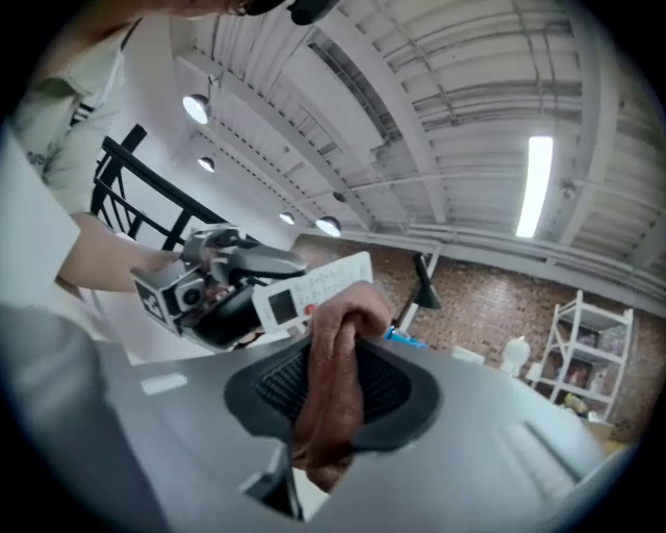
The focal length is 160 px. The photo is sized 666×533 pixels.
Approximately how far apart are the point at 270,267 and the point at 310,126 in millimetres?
3061

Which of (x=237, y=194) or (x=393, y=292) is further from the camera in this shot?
(x=237, y=194)

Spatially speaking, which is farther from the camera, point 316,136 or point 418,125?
point 316,136

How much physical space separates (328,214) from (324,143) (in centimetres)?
282.0

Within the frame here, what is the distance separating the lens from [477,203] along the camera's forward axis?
1813 millimetres

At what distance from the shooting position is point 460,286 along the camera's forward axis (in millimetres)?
2096

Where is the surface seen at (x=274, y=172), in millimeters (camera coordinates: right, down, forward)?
(-1781, -2541, 4071)

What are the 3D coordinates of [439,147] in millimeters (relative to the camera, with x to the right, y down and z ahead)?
(1302, -1398, 1492)

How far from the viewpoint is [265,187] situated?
211.21 inches

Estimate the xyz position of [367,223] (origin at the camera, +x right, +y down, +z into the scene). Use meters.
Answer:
(0.839, -0.927, 3.930)

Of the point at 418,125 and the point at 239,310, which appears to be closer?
the point at 239,310

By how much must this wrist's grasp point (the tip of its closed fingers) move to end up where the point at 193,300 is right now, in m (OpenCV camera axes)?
(-0.123, -0.016, 0.005)

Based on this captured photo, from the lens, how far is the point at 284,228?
615.8 cm

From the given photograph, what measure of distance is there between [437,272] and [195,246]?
3042 millimetres

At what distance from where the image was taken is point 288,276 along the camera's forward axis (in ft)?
0.47

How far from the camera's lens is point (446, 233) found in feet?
7.48

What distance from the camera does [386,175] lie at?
2.27 m

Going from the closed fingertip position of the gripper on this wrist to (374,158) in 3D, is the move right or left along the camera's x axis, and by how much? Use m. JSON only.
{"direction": "right", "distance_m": 0.538}

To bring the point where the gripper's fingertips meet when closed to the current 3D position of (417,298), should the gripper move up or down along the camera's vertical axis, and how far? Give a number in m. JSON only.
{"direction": "down", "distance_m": 0.121}

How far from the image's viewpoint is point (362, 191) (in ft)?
10.48

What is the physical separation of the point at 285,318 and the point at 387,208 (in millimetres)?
3575

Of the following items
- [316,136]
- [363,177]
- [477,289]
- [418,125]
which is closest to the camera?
[418,125]

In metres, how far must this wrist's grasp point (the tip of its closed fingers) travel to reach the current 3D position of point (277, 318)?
0.06

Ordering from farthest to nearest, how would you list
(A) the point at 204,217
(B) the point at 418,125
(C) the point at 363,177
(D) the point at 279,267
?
(C) the point at 363,177 → (B) the point at 418,125 → (A) the point at 204,217 → (D) the point at 279,267

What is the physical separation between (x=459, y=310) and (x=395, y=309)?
1.06 meters

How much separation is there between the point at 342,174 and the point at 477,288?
3.20 m

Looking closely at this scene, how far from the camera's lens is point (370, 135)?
1.58 metres
